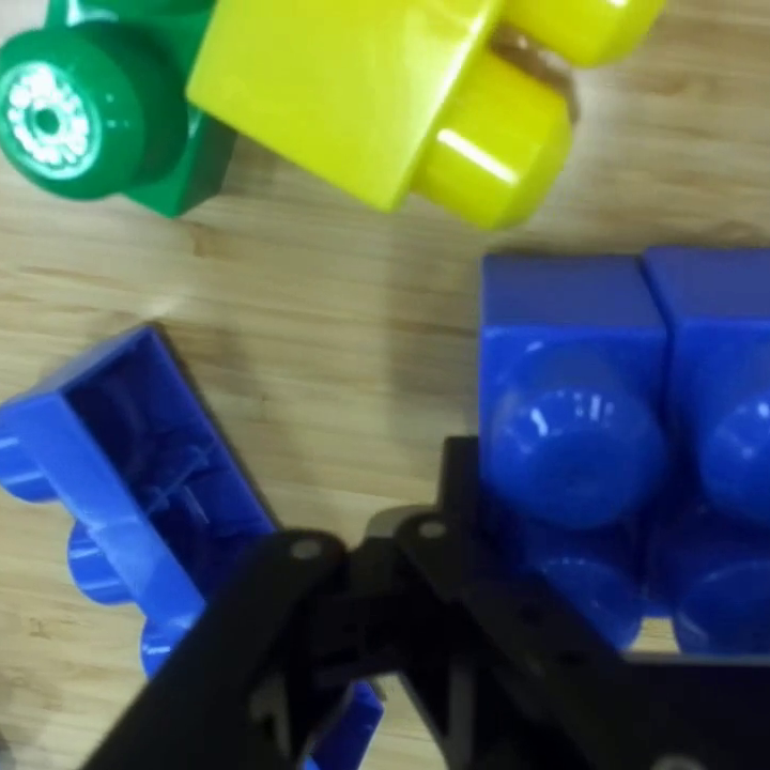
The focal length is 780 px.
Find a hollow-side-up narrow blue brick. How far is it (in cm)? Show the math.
Pixel: (163, 470)
Endpoints: (67, 545), (227, 446)
Size in the image = √((227 - 67)² + (545 - 446)²) = 188 px
Physical size ≈ 4.3 cm
Depth = focal length × physical size / size in the image = 780 × 4.3 / 188 = 17.8 cm
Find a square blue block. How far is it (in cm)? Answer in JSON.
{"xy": [575, 429], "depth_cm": 12.3}
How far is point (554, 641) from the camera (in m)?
0.09
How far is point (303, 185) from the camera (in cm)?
16.3
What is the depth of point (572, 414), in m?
0.12
